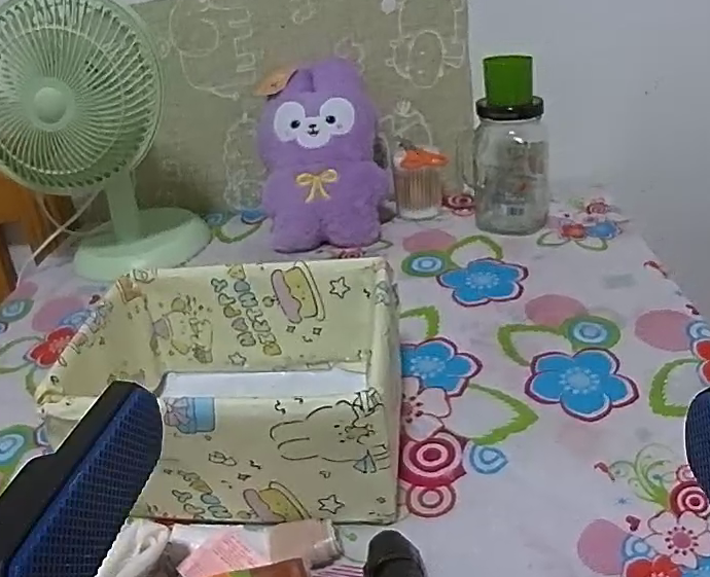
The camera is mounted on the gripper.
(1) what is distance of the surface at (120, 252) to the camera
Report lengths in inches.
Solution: about 27.4 in
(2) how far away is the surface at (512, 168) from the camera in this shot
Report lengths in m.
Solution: about 0.634 m
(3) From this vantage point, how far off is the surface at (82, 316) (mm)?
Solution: about 612 mm
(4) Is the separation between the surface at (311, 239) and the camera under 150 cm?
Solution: yes
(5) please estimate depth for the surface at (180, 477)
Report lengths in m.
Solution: about 0.337 m
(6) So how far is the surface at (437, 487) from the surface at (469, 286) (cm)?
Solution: about 24.7 cm
